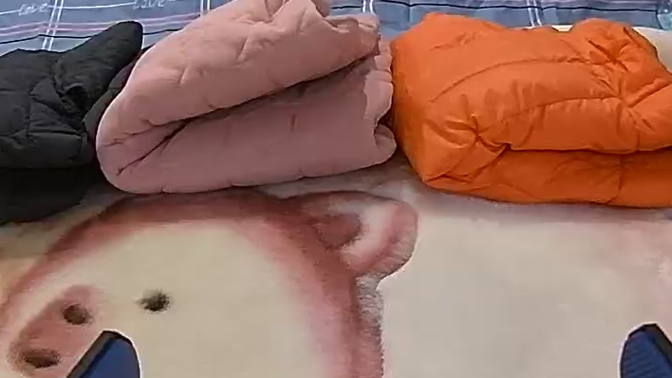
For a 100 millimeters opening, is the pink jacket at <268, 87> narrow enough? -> No
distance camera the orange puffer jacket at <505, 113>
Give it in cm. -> 42.5 centimeters
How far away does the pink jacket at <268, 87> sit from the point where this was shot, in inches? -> 17.8 inches
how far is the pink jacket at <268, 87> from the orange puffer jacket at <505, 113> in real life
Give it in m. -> 0.185 meters
